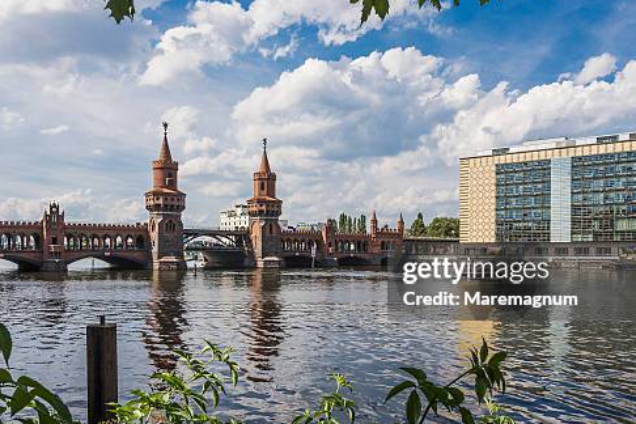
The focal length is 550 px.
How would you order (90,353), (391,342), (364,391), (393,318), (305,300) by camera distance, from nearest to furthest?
1. (90,353)
2. (364,391)
3. (391,342)
4. (393,318)
5. (305,300)

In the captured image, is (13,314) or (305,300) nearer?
(13,314)

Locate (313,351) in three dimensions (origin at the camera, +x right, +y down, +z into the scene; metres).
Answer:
(-0.22, 6.64, 26.63)

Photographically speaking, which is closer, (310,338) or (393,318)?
(310,338)

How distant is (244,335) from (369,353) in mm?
8499

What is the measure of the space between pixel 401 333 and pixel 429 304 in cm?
1715

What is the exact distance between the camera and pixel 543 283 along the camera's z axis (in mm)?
76292

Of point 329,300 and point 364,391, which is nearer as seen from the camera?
point 364,391

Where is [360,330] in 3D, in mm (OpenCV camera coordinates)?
(2497, 6949, 32780)

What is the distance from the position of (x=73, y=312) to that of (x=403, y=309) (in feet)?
81.1

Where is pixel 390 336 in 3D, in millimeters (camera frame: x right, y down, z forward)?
(3957, 6804, 30436)

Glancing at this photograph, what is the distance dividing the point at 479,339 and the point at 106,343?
77.5 ft

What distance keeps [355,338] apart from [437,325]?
719 cm

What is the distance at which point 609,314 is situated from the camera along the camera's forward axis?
41.4 m

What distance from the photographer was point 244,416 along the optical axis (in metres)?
16.9

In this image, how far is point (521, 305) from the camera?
49947 millimetres

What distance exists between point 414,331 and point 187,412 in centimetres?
2873

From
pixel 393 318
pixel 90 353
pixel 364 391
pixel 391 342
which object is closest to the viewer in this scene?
pixel 90 353

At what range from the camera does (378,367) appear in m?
23.1

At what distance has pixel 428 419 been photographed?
16730mm

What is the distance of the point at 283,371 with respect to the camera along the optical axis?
22611 mm

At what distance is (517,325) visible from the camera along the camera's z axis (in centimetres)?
3622

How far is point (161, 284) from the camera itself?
68.2m
